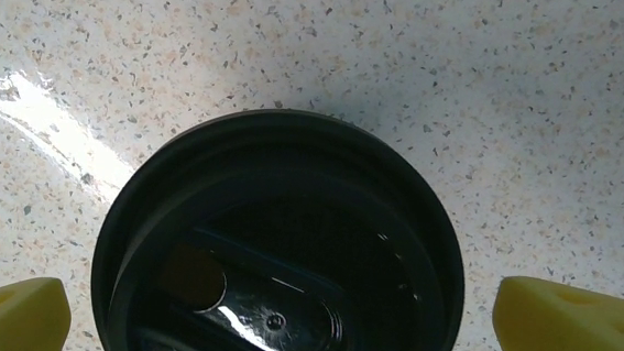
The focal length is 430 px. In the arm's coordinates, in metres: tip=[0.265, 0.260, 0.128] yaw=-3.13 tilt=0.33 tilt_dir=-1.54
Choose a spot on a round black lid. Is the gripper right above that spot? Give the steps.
Round black lid: at (277, 250)
Spot straight below the gripper: (279, 298)
Gap right in the picture: about -0.001 m
Gap up in the picture: about 0.013 m
Picture right, in the arm's axes = (cos(yaw), sin(yaw)) = (cos(-3.13), sin(-3.13)) = (-1.000, -0.012)
Picture up, in the arm's axes = (-sin(yaw), cos(yaw)) = (0.012, -1.000)
Move = gap right * picture right + gap up * picture up = -0.001 * (-1.000, -0.012) + 0.013 * (0.012, -1.000) = (0.001, -0.013) m
New position = tip + move = (0.265, 0.260) + (0.001, -0.013) = (0.266, 0.247) m
Length of the move = sqrt(0.001^2 + (-0.013)^2) = 0.013 m
Lined up (within 0.02 m)? 0.013 < 0.02, so yes
